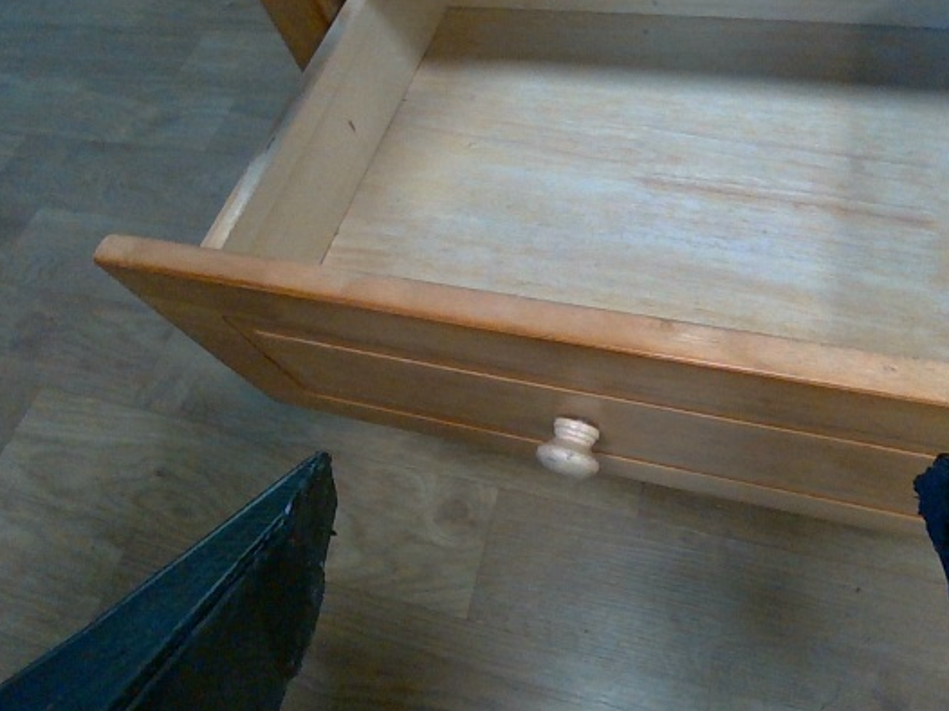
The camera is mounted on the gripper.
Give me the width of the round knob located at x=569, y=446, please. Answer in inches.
Around 0.8 inches across.

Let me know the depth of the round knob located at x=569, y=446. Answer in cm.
Looks like 27.5 centimeters.

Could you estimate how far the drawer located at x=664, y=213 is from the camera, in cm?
Its depth is about 36.8 centimeters.

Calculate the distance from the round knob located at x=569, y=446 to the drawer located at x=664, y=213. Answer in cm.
I'd say 14.6 centimeters.

